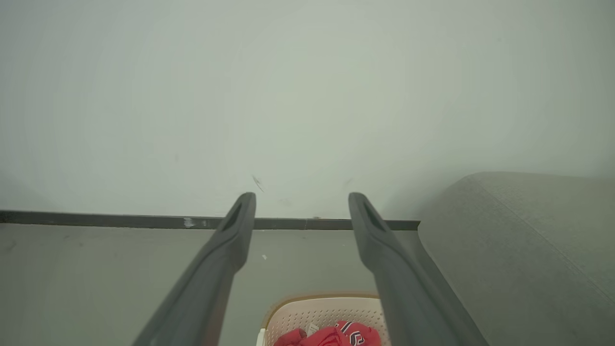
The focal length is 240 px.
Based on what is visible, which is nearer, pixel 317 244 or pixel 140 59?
pixel 140 59

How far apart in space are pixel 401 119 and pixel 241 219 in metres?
0.578

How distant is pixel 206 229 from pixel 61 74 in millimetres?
481

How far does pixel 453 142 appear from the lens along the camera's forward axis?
63.8 centimetres

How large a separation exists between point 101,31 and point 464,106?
31.43 inches

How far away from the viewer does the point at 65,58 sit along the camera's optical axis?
0.420 meters

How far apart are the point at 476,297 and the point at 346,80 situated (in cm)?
52.1

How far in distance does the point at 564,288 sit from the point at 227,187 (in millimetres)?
683

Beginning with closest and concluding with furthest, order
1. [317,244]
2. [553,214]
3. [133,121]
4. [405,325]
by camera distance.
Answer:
1. [405,325]
2. [553,214]
3. [133,121]
4. [317,244]

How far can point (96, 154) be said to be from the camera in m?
0.527

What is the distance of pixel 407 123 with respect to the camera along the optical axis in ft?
1.936

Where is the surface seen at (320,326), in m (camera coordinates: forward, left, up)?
(0.447, -0.026, -0.311)

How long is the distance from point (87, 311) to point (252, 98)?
1.814 feet

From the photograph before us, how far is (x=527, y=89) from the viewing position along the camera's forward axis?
57.3 cm

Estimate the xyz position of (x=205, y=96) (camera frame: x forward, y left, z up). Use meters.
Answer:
(0.493, 0.215, 0.148)

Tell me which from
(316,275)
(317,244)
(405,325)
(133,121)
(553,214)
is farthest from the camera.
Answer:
(317,244)

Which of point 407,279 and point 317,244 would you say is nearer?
point 407,279

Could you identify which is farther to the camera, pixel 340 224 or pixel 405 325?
pixel 340 224

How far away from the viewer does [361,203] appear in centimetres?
9.2

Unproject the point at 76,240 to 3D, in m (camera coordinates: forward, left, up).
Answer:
(0.574, 0.591, -0.192)

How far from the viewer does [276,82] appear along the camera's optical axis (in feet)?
1.630

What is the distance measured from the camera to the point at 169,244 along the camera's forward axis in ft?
2.031

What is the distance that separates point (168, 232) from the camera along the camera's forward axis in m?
0.650
